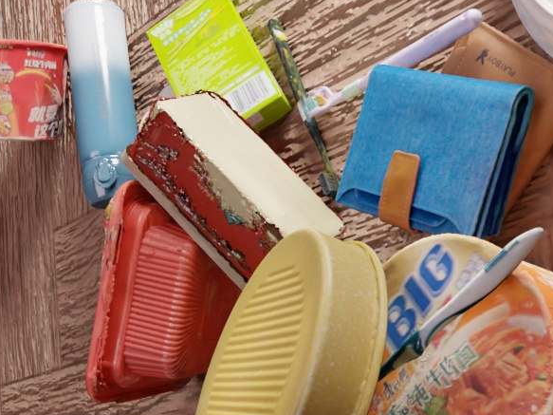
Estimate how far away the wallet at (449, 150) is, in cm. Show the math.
Endpoints: (457, 75), (414, 230)
Actual size ≈ 10.7 cm
Apparent size = √((457 − 414)² + (230 − 75)²) = 161 px
Focal length ≈ 870 px
Depth = focal length × actual size ÷ apparent size = 870 × 10.7 ÷ 161 = 57.8 cm
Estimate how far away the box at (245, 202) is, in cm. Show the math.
Endpoints: (122, 156), (343, 230)
Actual size ≈ 18.2 cm
Apparent size = √((343 − 122)² + (230 − 156)²) = 233 px
Depth = focal length × actual size ÷ apparent size = 870 × 18.2 ÷ 233 = 68.0 cm
